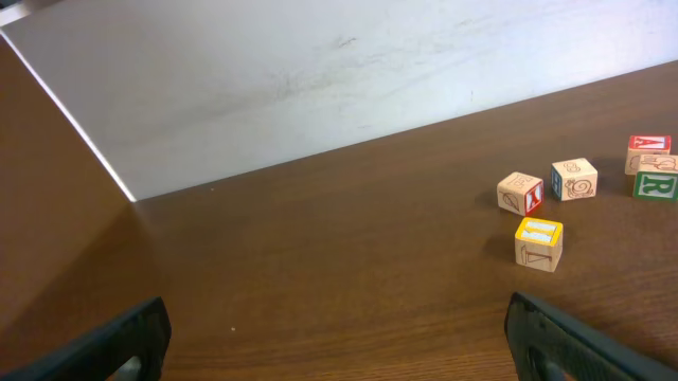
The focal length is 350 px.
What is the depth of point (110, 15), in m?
0.55
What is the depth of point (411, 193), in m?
0.44
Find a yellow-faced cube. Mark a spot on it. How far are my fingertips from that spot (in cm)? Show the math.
Where the fingertips would meet: at (336, 312), depth ≈ 9.5 cm
Yellow-faced cube: at (540, 232), depth ≈ 28.4 cm
Ahead = object depth - fingertip depth = 28.4 - 9.5 = 18.9 cm
Right of the fingertips ≈ 16.8 cm
Down from the fingertips ≈ 0.1 cm
Straight-line distance = √(ahead² + right² + down²) = √(18.9² + 16.8² + 0.1²) = 25.3 cm
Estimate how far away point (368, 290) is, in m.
0.33
